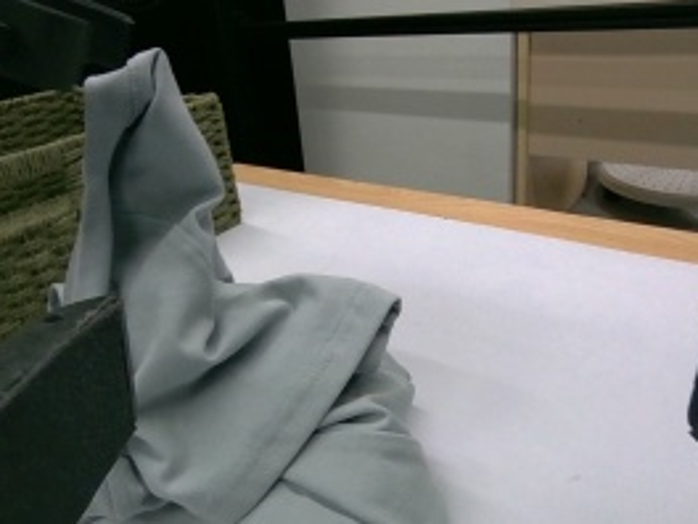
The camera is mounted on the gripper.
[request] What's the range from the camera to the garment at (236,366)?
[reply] 0.250 m
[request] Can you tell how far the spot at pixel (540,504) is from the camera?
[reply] 0.230 m
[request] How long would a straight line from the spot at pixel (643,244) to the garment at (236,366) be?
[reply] 0.349 m
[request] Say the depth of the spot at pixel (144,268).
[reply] 0.240 m
